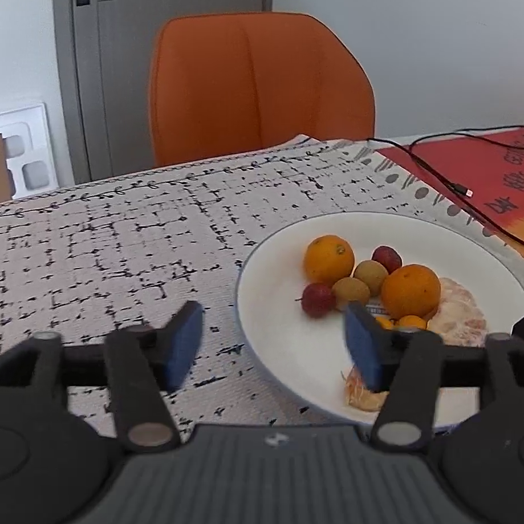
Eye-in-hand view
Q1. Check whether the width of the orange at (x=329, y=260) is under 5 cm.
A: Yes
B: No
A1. A

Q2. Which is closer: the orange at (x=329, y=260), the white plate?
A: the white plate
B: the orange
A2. A

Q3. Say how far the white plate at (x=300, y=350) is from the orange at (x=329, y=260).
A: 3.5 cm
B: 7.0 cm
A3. B

